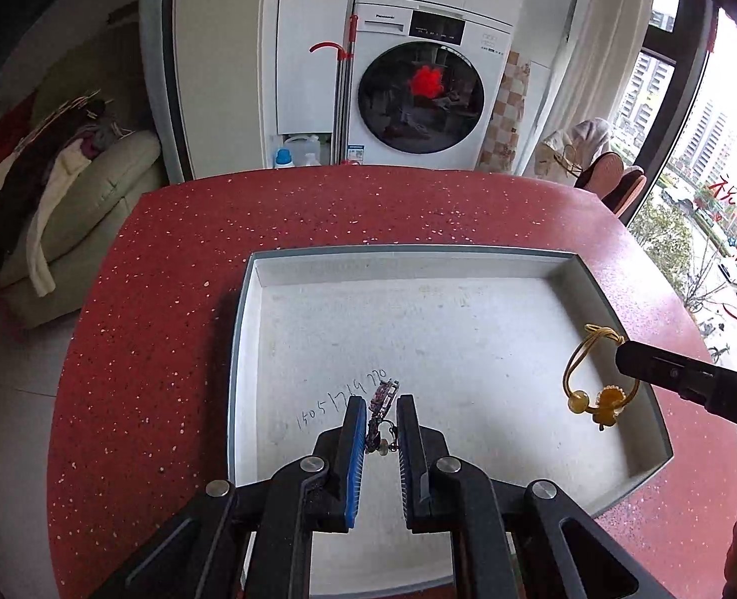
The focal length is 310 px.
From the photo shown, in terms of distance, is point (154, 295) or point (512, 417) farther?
point (154, 295)

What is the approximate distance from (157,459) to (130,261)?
8.31 inches

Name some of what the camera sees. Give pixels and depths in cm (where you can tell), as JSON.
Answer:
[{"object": "pale sofa", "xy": [104, 184]}, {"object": "red speckled table", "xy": [179, 264], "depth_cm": 24.9}, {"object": "white tray", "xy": [244, 344], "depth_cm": 17.4}, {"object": "dark beaded earring", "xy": [383, 402], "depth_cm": 12.2}, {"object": "white front-loading washing machine", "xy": [422, 91], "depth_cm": 97.0}, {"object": "red-handled mop", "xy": [341, 84], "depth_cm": 79.6}]

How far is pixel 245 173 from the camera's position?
14.11 inches

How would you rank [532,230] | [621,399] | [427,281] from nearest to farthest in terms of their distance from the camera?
[621,399] → [427,281] → [532,230]

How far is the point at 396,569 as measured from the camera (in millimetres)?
116

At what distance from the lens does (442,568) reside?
11.6cm

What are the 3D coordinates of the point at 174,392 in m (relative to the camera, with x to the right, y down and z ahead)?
(-0.133, 0.060, 0.174)

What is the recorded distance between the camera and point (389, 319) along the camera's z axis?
0.220 metres

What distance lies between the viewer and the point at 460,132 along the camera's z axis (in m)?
1.113

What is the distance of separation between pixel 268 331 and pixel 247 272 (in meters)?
0.043

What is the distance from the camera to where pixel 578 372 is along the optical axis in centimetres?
20.3

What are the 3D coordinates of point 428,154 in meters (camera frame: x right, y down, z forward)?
(0.245, -0.621, 1.194)

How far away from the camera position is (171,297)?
0.225 meters

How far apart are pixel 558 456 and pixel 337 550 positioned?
0.152 meters

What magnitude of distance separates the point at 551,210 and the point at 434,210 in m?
0.196

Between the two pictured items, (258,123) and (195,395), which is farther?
(258,123)

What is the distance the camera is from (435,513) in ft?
0.202
